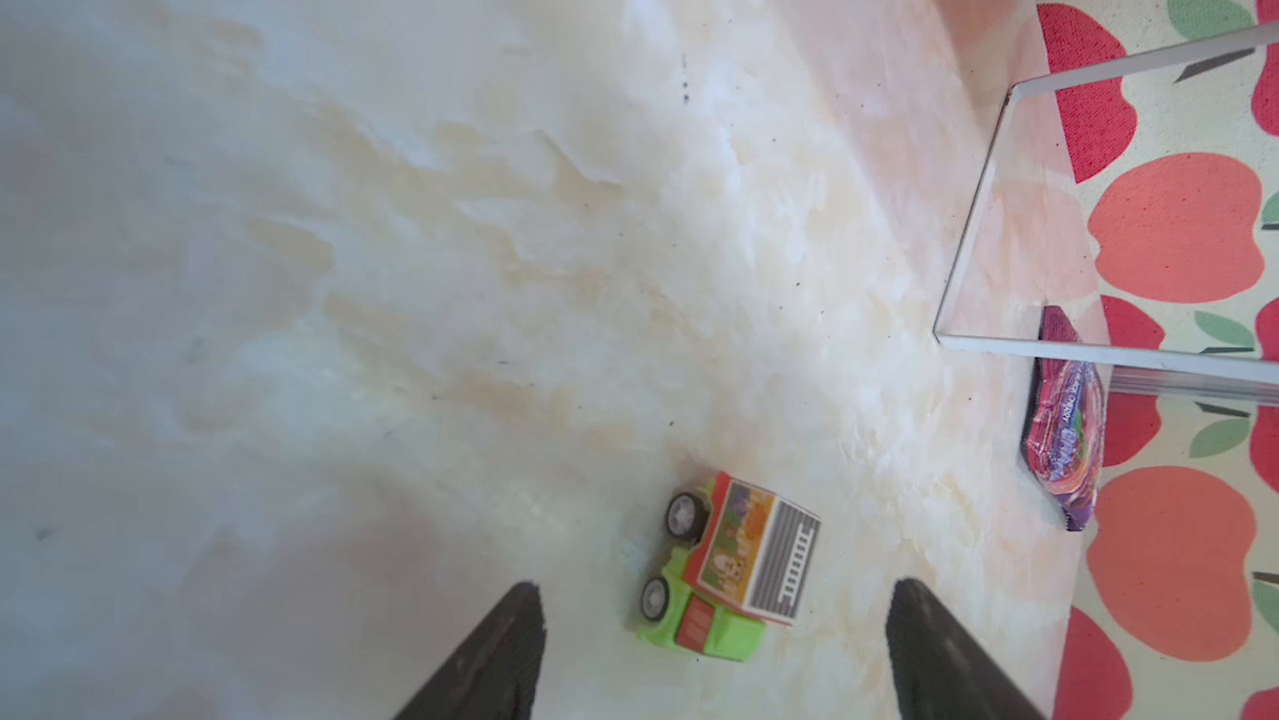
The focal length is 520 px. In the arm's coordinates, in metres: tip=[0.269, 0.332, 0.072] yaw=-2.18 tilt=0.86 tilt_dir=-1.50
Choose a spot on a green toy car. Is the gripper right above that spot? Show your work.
Green toy car: at (737, 560)
Going straight down, the gripper lands at: (561, 520)
Gap right in the picture ≈ 0.036 m
Gap up in the picture ≈ -0.011 m
Picture right, in the arm's axes = (cos(yaw), sin(yaw)) = (cos(-2.18), sin(-2.18)) = (-0.572, -0.820)
Picture up, in the arm's axes = (-sin(yaw), cos(yaw)) = (0.820, -0.572)
Move = gap right × picture right + gap up × picture up = 0.036 × (-0.572, -0.820) + (-0.011) × (0.820, -0.572) = (-0.030, -0.023) m
New position = tip + move = (0.269, 0.332) + (-0.030, -0.023) = (0.239, 0.309) m
Distance to move = √((-0.030)² + (-0.023)²) = 0.038 m
Lined up (within 0.02 m)? 0.038 ≥ 0.02, so no
